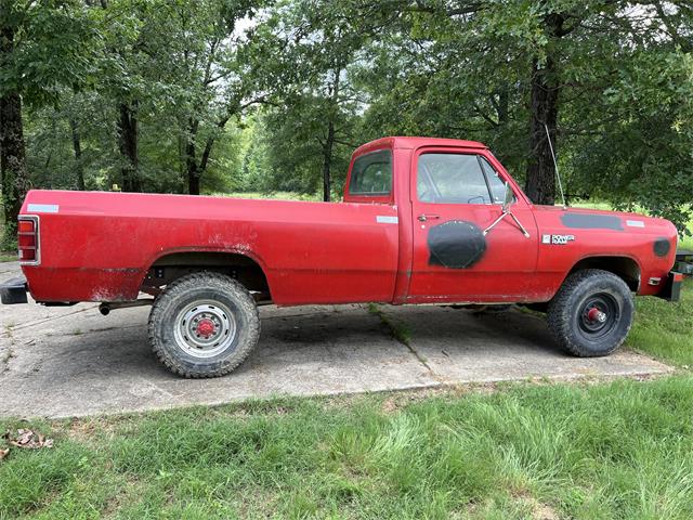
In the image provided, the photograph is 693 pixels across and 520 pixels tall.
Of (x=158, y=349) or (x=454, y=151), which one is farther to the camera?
(x=454, y=151)

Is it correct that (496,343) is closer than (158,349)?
No

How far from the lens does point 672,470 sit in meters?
2.68

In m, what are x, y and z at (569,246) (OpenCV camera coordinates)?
(1.95, -0.12, 4.48)

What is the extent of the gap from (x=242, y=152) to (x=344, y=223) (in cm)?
2591

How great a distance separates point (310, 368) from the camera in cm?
411

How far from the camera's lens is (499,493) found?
2479 mm

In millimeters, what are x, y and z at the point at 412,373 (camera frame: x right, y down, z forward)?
(523, 903, 4074)

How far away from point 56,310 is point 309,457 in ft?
15.3

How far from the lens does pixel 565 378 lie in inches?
160

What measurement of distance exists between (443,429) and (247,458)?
115cm

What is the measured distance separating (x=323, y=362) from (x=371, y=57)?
1259 centimetres

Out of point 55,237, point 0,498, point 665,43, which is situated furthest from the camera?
point 665,43

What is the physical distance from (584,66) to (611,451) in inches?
203

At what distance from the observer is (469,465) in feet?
8.64

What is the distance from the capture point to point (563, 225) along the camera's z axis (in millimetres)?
4496

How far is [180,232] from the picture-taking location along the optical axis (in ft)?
12.0

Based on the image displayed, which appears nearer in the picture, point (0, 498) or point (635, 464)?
point (0, 498)

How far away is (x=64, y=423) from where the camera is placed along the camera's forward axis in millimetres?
3076

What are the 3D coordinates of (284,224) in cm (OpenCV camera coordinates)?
(-47, -27, 385)

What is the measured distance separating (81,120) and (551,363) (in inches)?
602

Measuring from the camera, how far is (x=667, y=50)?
5.82m

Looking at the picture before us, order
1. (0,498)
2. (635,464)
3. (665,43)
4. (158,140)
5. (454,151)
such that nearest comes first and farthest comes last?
1. (0,498)
2. (635,464)
3. (454,151)
4. (665,43)
5. (158,140)
